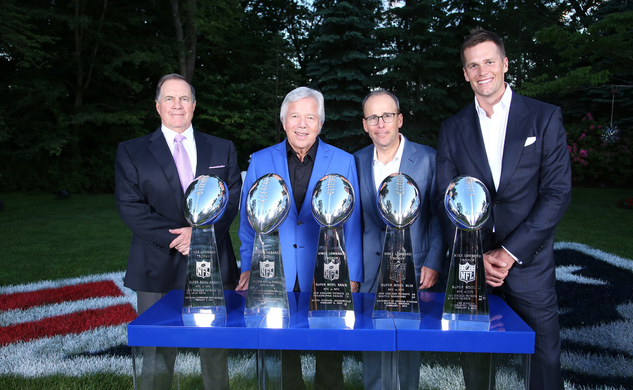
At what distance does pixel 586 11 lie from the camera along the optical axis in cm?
1900

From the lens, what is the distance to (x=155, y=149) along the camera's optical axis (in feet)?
7.86

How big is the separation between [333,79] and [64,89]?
875 centimetres

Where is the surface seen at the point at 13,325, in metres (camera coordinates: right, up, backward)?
(-2.79, -1.21, -3.84)

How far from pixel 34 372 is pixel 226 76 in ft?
47.5

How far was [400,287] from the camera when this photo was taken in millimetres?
1651

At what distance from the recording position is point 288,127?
2.31 m

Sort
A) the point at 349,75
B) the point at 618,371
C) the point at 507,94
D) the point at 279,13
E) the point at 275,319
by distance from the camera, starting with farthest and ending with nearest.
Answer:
the point at 279,13 → the point at 349,75 → the point at 618,371 → the point at 507,94 → the point at 275,319

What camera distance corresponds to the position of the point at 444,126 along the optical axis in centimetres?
234

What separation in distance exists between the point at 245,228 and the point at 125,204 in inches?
26.2

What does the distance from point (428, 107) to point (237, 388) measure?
49.2ft

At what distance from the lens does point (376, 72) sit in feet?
51.0

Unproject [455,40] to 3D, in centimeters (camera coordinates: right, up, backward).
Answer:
(552, 615, -1658)

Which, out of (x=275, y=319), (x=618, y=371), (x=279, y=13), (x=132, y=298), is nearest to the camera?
(x=275, y=319)

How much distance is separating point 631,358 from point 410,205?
9.08 ft

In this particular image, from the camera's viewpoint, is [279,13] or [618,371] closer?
[618,371]

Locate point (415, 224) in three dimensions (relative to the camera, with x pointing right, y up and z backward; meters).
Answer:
(0.58, -0.17, -2.44)

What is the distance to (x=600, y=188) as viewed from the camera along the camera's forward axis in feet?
49.1

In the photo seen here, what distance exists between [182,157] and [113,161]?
14.6m

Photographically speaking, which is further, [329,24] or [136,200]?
[329,24]

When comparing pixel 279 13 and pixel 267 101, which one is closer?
pixel 267 101

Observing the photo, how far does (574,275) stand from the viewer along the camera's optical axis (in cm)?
538

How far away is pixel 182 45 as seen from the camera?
14.5 meters
